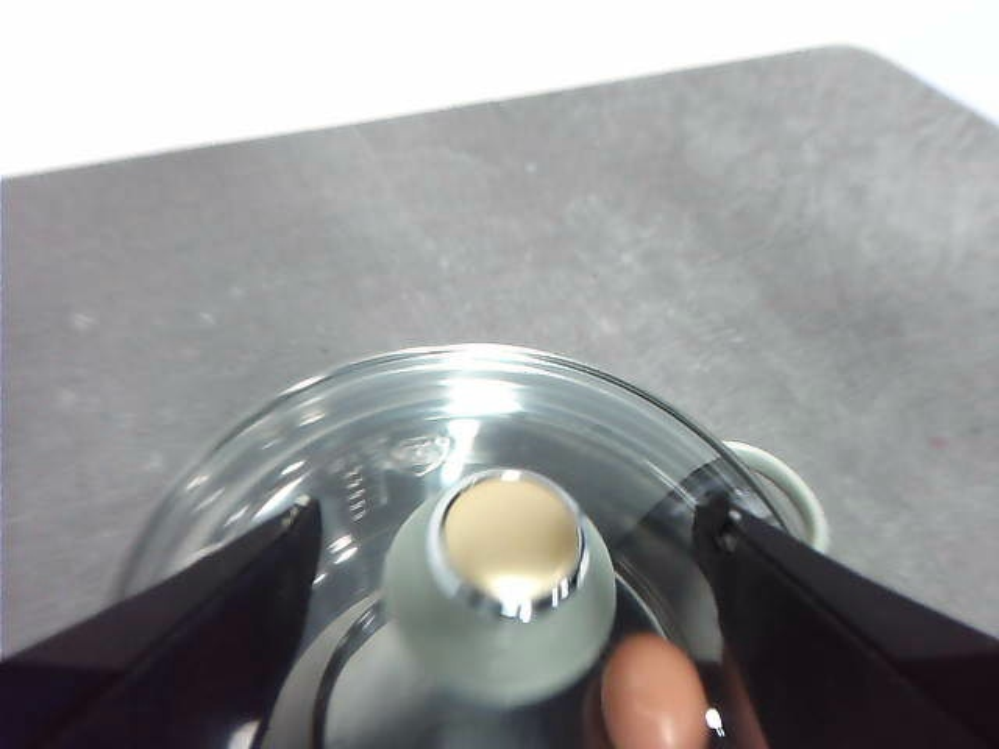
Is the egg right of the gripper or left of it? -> right
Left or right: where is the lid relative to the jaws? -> left
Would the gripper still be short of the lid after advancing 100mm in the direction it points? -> yes
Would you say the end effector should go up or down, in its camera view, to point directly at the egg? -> down
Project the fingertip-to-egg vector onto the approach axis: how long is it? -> 100mm
